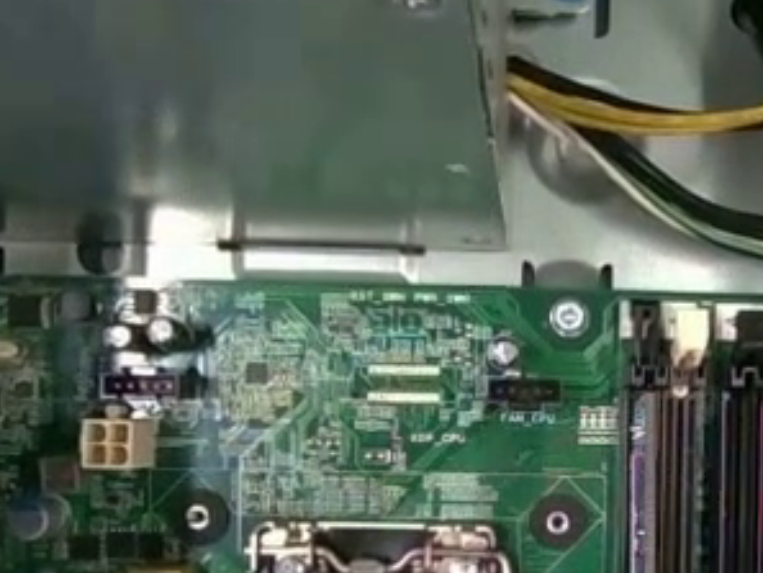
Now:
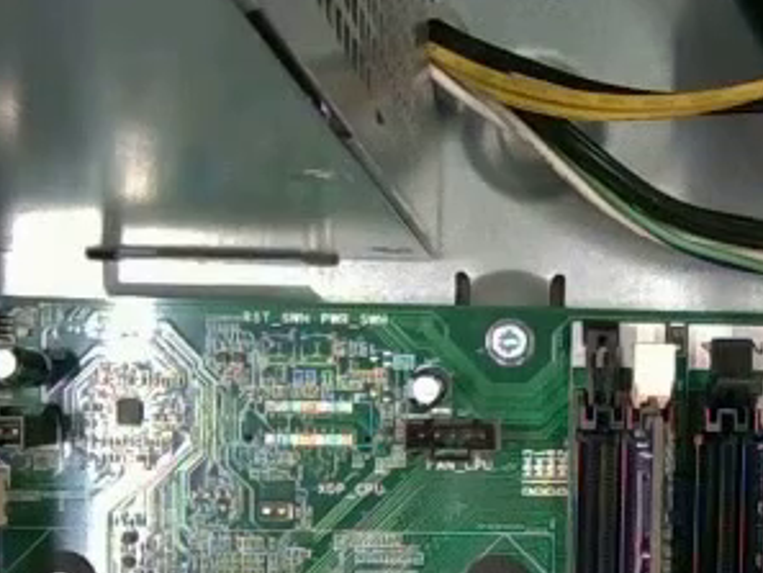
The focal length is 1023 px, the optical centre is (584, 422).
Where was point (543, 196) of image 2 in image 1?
[593, 198]
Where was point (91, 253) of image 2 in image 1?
[222, 245]
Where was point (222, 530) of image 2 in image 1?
[331, 472]
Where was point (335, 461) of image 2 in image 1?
[425, 414]
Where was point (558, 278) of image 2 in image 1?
[607, 266]
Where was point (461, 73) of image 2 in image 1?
[533, 97]
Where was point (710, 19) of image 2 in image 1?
[730, 53]
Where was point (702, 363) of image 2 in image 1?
[728, 334]
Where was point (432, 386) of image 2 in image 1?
[511, 351]
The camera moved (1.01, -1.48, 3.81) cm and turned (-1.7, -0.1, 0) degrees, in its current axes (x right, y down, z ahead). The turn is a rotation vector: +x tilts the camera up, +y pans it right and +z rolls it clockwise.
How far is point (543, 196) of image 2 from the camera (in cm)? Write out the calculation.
Match in image 1: (593, 198)
Lens distortion: small
Corrected for the turn = (593, 198) rotated by (1.7, 0.1, 0) degrees = (595, 166)
Disparity in x = 595 - 543 = 52 px
Pixels from centre = 595 - 584 = 11 px
Depth = (focal length * move right - pixels from centre * move ahead) / disparity = (1023 * 1.01 - 11 * 3.81) / 52 = (1033.23 - 41.91) / 52 = 991.32 / 52 = 19.1 cm
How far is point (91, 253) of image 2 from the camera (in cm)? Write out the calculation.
Match in image 1: (222, 245)
Lens distortion: small
Corrected for the turn = (222, 245) rotated by (1.7, 0.1, 0) degrees = (222, 214)
Disparity in x = 222 - 91 = 131 px
Pixels from centre = 222 - 584 = -362 px
Depth = (focal length * move right - pixels from centre * move ahead) / disparity = (1023 * 1.01 - (-362) * 3.81) / 131 = (1033.23 - (-1379.22)) / 131 = 2412.45 / 131 = 18.4 cm
